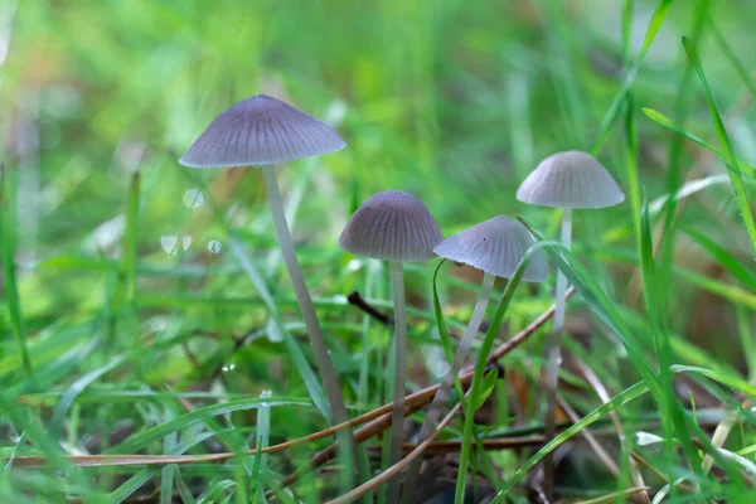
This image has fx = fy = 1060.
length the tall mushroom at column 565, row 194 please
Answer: 4.5 cm
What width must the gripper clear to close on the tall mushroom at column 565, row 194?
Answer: 1.4 cm
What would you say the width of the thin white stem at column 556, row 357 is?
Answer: 0.2 cm
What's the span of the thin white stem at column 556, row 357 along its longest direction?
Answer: 4.2 cm
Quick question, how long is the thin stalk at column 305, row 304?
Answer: 4.4 cm
